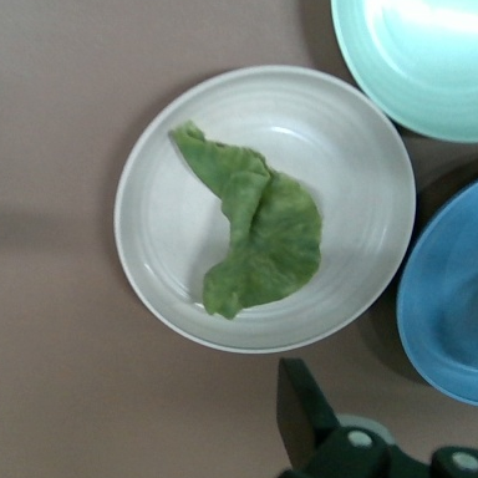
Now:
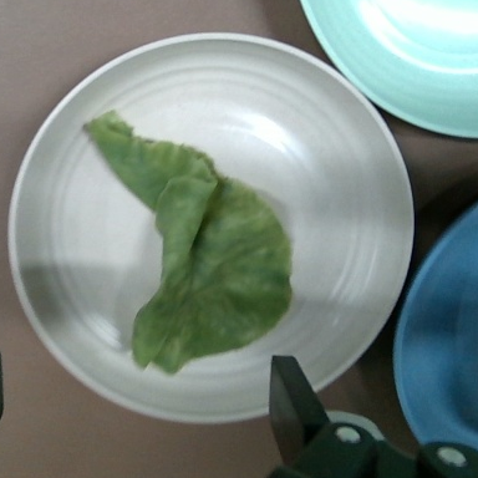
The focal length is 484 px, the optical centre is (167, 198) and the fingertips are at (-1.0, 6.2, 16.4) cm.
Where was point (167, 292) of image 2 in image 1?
[233, 259]
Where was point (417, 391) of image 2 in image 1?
[413, 330]
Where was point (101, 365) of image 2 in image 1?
[177, 313]
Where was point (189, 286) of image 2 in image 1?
[247, 254]
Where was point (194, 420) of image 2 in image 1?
[246, 352]
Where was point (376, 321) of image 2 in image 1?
[384, 278]
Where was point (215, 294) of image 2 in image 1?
[264, 259]
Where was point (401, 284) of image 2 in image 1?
[404, 249]
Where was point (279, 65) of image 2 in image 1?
[319, 88]
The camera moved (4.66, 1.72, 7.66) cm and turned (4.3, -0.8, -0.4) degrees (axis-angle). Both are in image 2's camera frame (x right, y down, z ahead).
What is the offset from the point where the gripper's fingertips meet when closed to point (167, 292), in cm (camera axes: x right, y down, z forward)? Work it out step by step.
Match in image 1: (233, 259)
Lens distortion: small
Without the rotation = (233, 259) rotated by (-4.3, 0.8, 0.4) degrees = (240, 297)
Disparity in x = 240 - 167 = 73 px
Pixels from centre = 240 - 167 = 73 px
Depth = (focal length * move right - pixels from centre * move ahead) / disparity = (484 * 4.66 - 73 * 7.66) / 73 = (2255.44 - 559.18) / 73 = 1696.26 / 73 = 23.2 cm
Right of the camera = (x - centre x) * depth / focal length = (167 - 167) * 23.2 / 484 = 0.0 cm
Down from the camera = (y - centre y) * depth / focal length = (292 - 198) * 23.2 / 484 = 4.5 cm
Offset = (right, down, depth) - fingertips = (0.0, 4.5, 23.2) - (-1.0, 6.2, 16.4) = (1.0, -1.7, 6.8) cm
Between the fingers? no
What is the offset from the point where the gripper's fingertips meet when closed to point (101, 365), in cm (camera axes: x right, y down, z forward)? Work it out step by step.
Match in image 1: (177, 313)
Lens distortion: small
Without the rotation = (177, 313) rotated by (-4.3, 0.8, 0.4) degrees = (183, 352)
Disparity in x = 183 - 101 = 82 px
Pixels from centre = 183 - 167 = 16 px
Depth = (focal length * move right - pixels from centre * move ahead) / disparity = (484 * 4.66 - 16 * 7.66) / 82 = (2255.44 - 122.56) / 82 = 2132.88 / 82 = 26.0 cm
Right of the camera = (x - centre x) * depth / focal length = (101 - 167) * 26.0 / 484 = -3.5 cm
Down from the camera = (y - centre y) * depth / focal length = (365 - 198) * 26.0 / 484 = 9.0 cm
Offset = (right, down, depth) - fingertips = (-3.5, 9.0, 26.0) - (-1.0, 6.2, 16.4) = (-2.5, 2.8, 9.6) cm
Between the fingers? no
